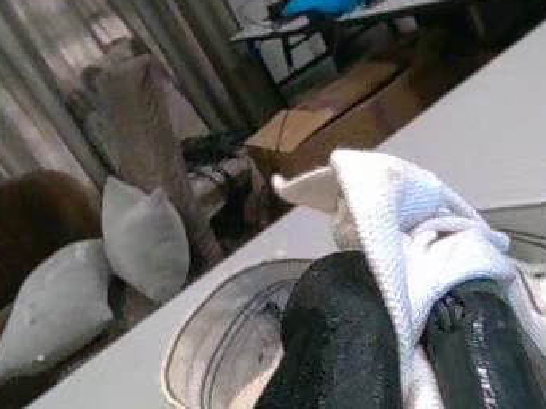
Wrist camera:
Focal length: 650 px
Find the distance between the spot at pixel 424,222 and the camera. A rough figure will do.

0.09 m

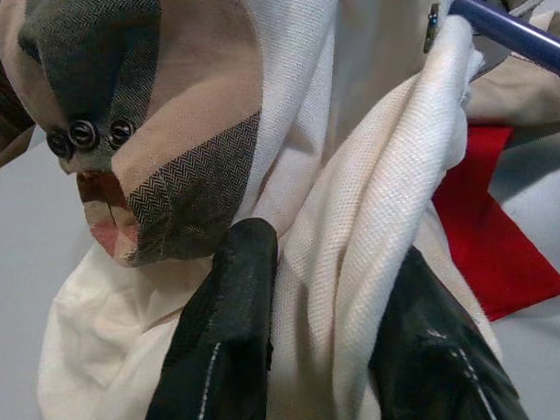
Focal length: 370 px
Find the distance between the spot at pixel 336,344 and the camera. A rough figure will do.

0.06 m

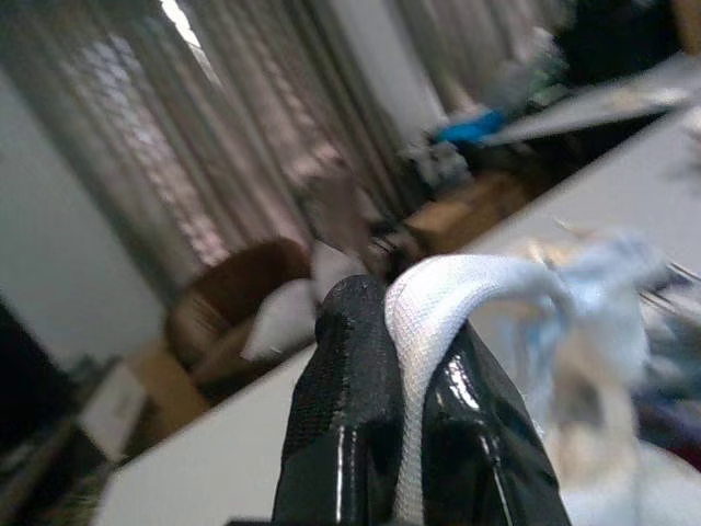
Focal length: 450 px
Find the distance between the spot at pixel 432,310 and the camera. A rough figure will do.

0.07 m

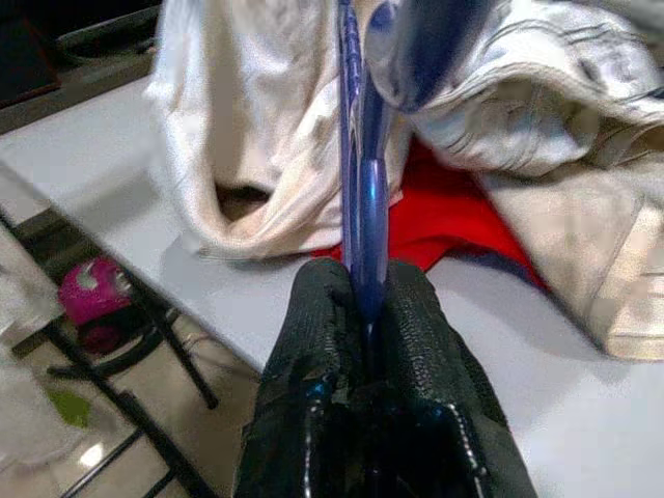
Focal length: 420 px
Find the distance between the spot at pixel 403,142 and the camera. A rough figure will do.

0.26 m

